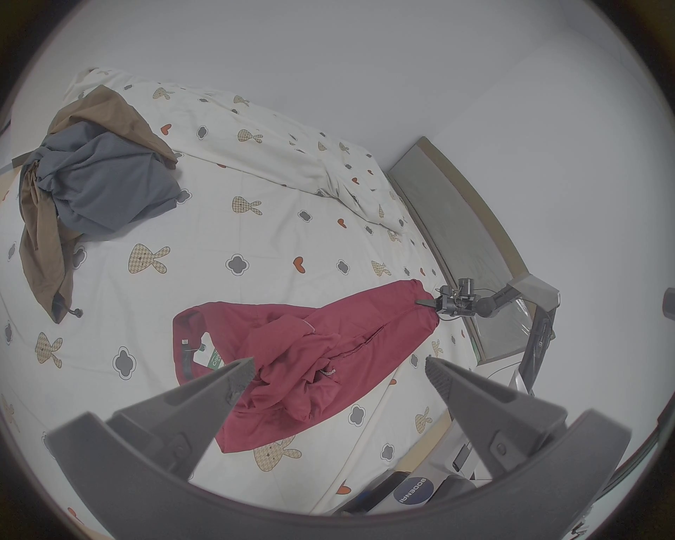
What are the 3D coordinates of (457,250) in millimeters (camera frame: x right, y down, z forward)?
(694, -120, 938)

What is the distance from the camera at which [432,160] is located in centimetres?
103.6

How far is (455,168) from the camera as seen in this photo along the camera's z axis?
3.260 feet

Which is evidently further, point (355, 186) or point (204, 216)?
point (355, 186)

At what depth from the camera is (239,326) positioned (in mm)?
272

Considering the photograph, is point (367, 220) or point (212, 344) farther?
point (367, 220)

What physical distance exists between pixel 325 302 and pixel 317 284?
0.046 metres

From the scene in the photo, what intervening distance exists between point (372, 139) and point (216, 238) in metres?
1.173

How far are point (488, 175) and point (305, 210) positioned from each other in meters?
1.198

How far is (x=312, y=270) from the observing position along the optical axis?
17.73 inches

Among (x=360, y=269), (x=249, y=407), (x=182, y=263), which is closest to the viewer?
(x=249, y=407)

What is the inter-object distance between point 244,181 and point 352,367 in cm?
56.4

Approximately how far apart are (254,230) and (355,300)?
0.985 ft

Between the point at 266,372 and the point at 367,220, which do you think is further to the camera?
the point at 367,220

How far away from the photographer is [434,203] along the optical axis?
1045 millimetres

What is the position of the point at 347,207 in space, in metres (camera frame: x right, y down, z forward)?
(0.042, -0.252, 0.705)

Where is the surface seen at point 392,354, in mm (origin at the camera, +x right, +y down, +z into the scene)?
(142, 216, 436)

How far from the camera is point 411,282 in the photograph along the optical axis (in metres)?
0.647

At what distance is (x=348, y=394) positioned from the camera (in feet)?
1.044

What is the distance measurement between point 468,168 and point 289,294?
1.379 meters

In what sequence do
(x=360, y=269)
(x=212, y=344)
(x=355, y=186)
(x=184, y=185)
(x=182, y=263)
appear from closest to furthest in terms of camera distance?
(x=212, y=344) → (x=182, y=263) → (x=184, y=185) → (x=360, y=269) → (x=355, y=186)

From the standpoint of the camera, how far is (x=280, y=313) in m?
0.333

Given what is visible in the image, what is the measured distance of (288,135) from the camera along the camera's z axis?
64.1cm
